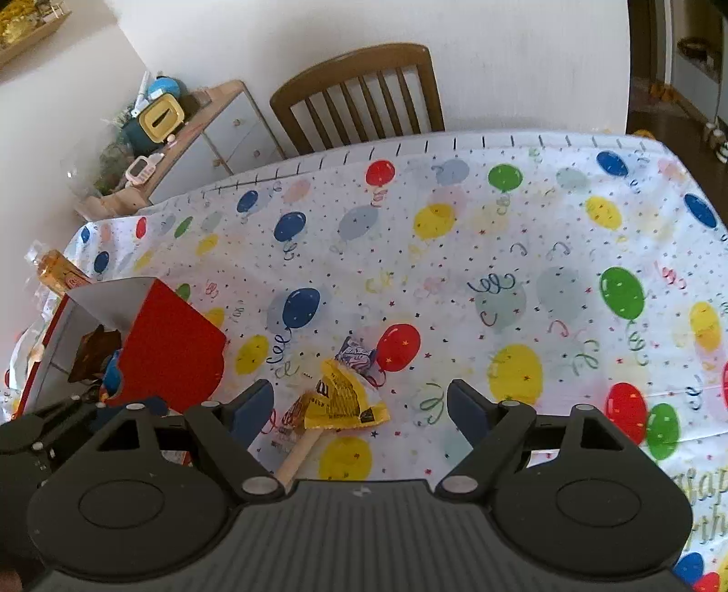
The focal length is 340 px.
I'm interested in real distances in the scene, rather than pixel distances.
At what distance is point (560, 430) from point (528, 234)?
0.802ft

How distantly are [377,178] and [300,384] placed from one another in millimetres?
257

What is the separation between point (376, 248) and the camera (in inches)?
12.96

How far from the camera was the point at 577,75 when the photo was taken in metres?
0.69

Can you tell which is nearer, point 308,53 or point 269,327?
point 269,327

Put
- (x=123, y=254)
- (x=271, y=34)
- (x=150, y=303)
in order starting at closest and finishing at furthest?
(x=150, y=303), (x=123, y=254), (x=271, y=34)

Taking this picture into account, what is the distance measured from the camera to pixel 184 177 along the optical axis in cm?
74.8

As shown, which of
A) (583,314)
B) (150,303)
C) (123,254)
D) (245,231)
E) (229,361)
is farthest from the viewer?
(123,254)

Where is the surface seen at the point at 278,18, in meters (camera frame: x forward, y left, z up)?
(0.724, 0.241, 0.846)

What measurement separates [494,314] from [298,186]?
316 millimetres

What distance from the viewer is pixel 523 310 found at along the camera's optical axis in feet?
0.80

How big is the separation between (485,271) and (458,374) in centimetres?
9.4

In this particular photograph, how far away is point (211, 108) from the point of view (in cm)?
89.5

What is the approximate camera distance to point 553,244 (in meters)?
0.26

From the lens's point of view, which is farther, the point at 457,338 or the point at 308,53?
the point at 308,53

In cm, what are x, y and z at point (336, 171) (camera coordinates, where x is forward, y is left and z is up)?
(42.7, 3.1, 17.5)

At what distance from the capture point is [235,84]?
917 mm

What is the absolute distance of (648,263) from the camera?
218 millimetres

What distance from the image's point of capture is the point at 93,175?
2.236 ft

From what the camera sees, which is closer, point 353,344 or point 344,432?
point 344,432

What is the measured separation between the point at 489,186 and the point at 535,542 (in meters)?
0.35

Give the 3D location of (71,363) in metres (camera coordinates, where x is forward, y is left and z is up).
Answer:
(0.352, 0.414, -0.085)
